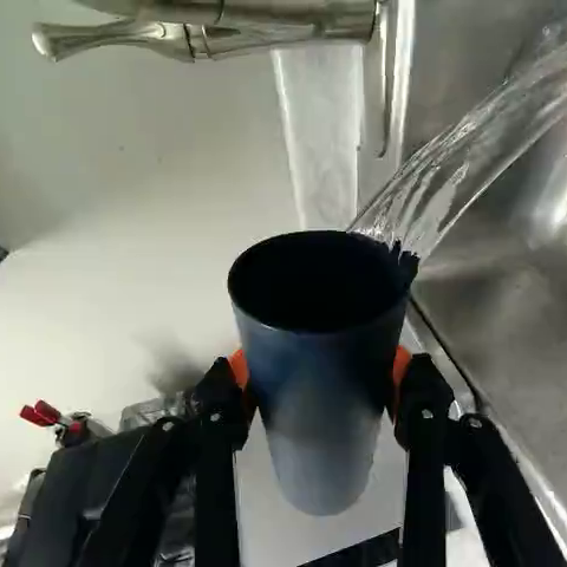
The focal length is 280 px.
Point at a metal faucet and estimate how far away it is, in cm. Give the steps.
Location: (149, 30)
Opposite edges: (33, 31), (373, 31)
Apparent size = 373 - 33 = 340 px
Real size ≈ 25.3 cm
Depth = focal length · real size / apparent size = 280 · 25.3 / 340 = 20.8 cm
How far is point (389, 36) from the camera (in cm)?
23.8
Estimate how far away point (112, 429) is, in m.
0.642
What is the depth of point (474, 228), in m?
0.357
